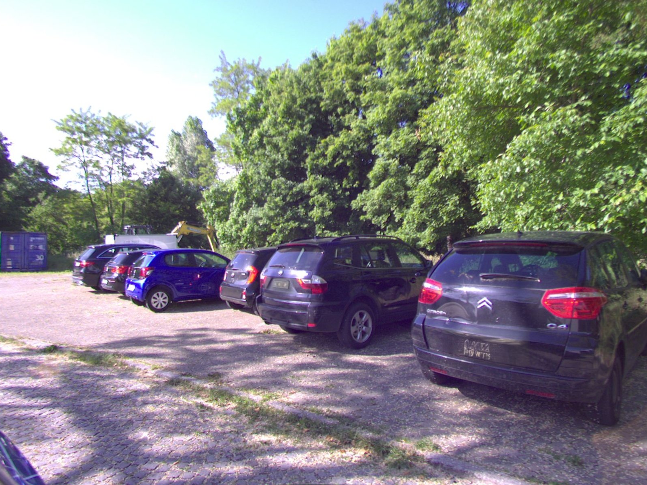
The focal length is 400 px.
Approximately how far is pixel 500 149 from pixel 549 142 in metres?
3.05

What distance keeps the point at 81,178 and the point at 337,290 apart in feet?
147

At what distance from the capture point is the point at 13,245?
2570 centimetres

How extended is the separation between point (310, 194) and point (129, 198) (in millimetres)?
22590

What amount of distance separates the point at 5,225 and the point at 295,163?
29460 millimetres

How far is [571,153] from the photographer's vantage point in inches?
366

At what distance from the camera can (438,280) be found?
4.03 metres

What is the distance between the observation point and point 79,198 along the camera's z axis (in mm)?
41085

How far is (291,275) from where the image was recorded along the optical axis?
586 centimetres

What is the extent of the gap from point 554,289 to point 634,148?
321 inches

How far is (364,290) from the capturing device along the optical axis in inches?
239

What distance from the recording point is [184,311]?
9.96m

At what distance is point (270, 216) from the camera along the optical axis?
81.6 feet

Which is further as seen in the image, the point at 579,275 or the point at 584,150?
the point at 584,150

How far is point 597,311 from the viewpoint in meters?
3.23

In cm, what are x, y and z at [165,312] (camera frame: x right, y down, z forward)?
(-380, 164, 964)

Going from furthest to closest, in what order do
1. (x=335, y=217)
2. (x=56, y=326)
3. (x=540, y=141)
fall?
(x=335, y=217), (x=540, y=141), (x=56, y=326)

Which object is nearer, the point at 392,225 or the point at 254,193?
the point at 392,225

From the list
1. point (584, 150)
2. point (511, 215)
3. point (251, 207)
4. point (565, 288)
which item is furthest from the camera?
point (251, 207)

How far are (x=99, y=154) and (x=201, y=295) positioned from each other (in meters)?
43.5

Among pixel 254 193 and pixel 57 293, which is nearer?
pixel 57 293

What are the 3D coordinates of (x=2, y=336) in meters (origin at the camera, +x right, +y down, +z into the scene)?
(-5.83, 1.66, 7.26)

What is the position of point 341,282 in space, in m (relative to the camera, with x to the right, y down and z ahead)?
(0.25, 0.55, 5.76)
